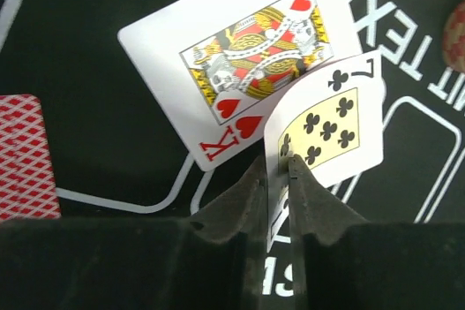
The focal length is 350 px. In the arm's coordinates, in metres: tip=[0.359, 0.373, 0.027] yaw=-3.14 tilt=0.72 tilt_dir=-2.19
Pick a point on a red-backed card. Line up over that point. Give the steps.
Red-backed card: pixel (27, 186)
Spot straight below the gripper: (278, 163)
Offset right in the image ≈ -0.089 m
Offset up in the image ≈ 0.008 m (as if seen from straight overhead; perspective puts the point's pixel below the landing spot)
Image right, in the arm's axes = (cos(yaw), sin(yaw)) = (cos(-3.14), sin(-3.14)) = (-1.000, -0.002)
Image up, in the arm's axes = (-sin(yaw), cos(yaw)) = (0.002, -1.000)
Move = offset right × image right + offset up × image up = -0.089 × (-1.000, -0.002) + 0.008 × (0.002, -1.000) = (0.089, -0.008) m
Target = tip + move = (0.359, 0.373) + (0.089, -0.008) = (0.448, 0.365) m
Distance to move = √(0.089² + (-0.008)²) = 0.089 m
Already lined up (within 0.02 m)? 0.089 ≥ 0.02, so no
